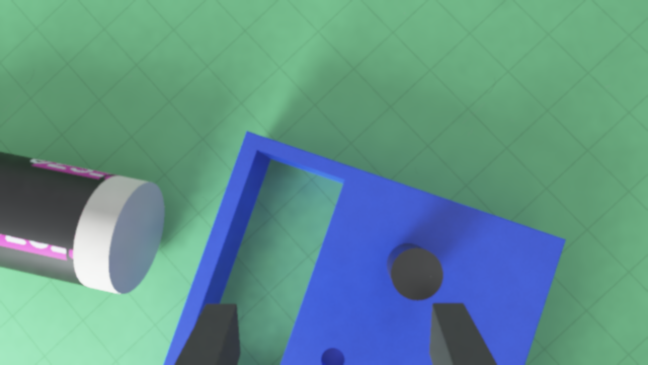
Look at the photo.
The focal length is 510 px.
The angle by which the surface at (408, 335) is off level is 0 deg.
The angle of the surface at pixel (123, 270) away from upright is 0 deg.
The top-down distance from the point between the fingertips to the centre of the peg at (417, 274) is 3.1 cm.
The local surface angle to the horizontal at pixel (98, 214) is 20 deg.
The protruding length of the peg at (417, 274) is 3.6 cm.
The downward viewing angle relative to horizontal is 84 deg.
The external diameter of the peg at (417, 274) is 1.8 cm.
